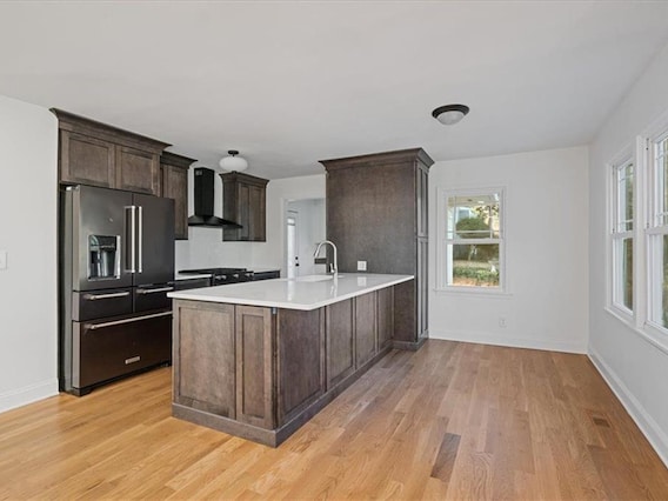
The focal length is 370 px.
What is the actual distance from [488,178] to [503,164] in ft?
0.79

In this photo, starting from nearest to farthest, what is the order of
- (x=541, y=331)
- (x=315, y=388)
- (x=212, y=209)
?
1. (x=315, y=388)
2. (x=541, y=331)
3. (x=212, y=209)

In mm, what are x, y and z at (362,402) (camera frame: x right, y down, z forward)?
(230, 1202, 2950)

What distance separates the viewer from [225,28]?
2.01 metres

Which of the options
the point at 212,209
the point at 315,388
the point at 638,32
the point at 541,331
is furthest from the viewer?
the point at 212,209

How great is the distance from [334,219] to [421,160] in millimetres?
1326

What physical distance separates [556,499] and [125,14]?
3178 millimetres

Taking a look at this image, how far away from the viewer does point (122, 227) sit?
350 cm

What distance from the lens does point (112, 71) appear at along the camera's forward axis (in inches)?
98.0

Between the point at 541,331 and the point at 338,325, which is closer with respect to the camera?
the point at 338,325

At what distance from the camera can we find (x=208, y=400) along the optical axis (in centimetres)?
259

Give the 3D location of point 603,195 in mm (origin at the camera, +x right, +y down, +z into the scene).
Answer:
(2570, -520, 3470)

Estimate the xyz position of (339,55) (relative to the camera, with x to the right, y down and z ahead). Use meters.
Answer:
(0.03, -1.17, 2.26)

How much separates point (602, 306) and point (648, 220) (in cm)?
140

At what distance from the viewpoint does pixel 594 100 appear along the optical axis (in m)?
2.89

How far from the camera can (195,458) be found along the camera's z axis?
7.23 feet

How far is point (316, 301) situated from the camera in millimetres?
2234

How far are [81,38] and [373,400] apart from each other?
3041mm

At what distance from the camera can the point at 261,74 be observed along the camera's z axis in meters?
2.53

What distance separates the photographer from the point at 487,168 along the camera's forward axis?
15.3 feet

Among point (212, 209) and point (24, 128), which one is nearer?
point (24, 128)

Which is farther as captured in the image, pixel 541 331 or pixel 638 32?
pixel 541 331

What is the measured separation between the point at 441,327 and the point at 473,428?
2.51 m
